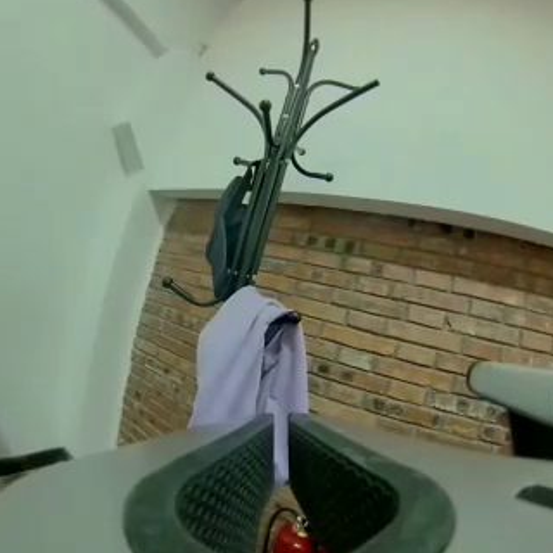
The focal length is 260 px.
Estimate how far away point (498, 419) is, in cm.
57.0
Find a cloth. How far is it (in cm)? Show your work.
Pixel: (247, 377)
Endpoints: (198, 379), (306, 389)
Size in pixels = √((306 - 198)² + (389 - 379)²) = 108 px
Actual size ≈ 16.6 cm
Distance from the camera = focal length · actual size / size in pixels = 260 · 16.6 / 108 = 40.0 cm
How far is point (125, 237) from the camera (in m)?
1.016
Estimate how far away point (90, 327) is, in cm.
100.7
